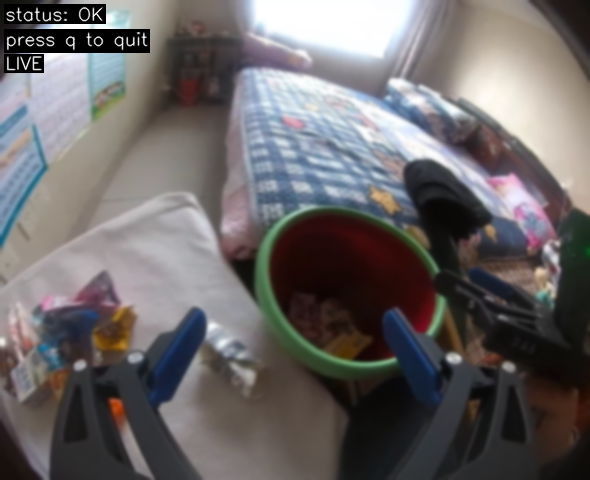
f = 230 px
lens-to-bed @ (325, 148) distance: 55.1 cm
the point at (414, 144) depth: 94.0 cm
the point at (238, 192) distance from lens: 39.6 cm
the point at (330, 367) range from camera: 19.5 cm
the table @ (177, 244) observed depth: 31.8 cm
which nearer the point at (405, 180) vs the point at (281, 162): the point at (281, 162)
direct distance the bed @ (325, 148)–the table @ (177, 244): 43.3 cm
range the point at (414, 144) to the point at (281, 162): 88.2 cm
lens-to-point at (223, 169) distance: 117.2 cm
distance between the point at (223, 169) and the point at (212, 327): 112.7 cm
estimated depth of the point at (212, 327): 22.8 cm
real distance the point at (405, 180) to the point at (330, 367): 54.8 cm
